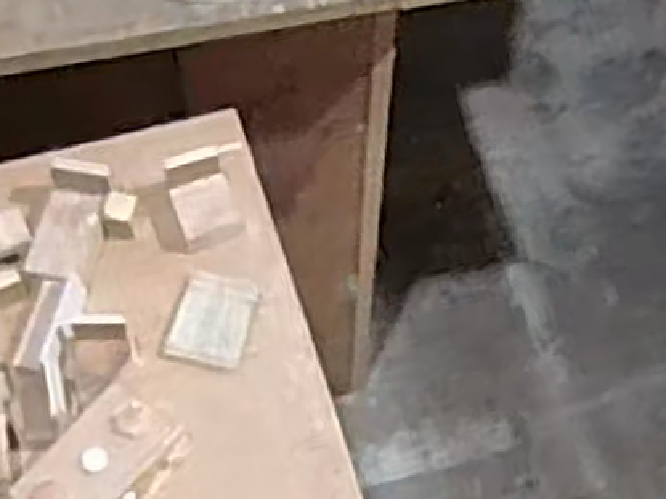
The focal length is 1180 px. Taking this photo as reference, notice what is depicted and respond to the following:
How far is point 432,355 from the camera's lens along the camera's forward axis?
152.3cm

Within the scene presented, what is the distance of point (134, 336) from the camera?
0.668m

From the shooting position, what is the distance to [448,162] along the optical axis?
1.621 metres

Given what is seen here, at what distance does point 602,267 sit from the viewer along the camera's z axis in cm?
157.4

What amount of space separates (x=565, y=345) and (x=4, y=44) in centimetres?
94.1

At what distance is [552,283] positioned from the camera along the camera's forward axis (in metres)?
1.554

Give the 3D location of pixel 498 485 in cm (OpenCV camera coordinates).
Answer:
(19.4, 27.6, 143.0)

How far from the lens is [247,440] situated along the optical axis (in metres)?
0.643

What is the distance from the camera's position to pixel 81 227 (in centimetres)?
68.4

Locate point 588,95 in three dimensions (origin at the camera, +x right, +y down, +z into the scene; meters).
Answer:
(0.385, -0.234, 1.792)

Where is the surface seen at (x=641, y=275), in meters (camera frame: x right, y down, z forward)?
(0.402, 0.032, 1.574)

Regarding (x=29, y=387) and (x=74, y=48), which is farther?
(x=74, y=48)

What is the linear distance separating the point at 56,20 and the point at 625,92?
121.6cm

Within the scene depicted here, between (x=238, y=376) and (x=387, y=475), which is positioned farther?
(x=387, y=475)

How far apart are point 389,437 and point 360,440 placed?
1.44 inches

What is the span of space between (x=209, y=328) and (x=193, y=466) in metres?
0.079

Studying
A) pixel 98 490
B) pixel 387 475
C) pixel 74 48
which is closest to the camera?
pixel 98 490

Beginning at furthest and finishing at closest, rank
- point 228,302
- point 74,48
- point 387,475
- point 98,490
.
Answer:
point 387,475 > point 74,48 > point 228,302 > point 98,490

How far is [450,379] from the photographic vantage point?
1.505m

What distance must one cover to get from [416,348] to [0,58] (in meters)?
0.874

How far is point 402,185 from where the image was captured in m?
1.616

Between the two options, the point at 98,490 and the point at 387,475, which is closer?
the point at 98,490

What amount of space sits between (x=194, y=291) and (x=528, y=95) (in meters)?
1.170
